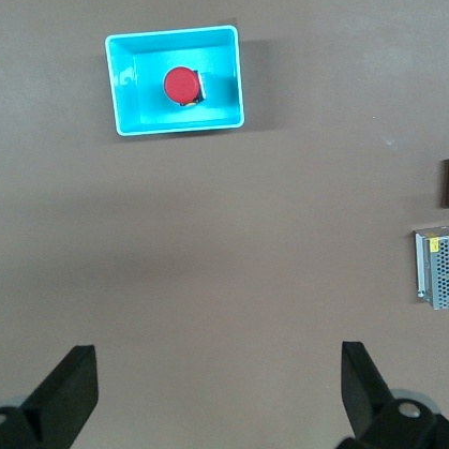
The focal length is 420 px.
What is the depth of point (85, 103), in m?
0.53
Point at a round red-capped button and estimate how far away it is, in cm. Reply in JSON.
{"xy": [181, 85], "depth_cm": 45.0}
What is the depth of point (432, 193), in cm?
54.7
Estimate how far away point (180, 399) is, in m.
0.62
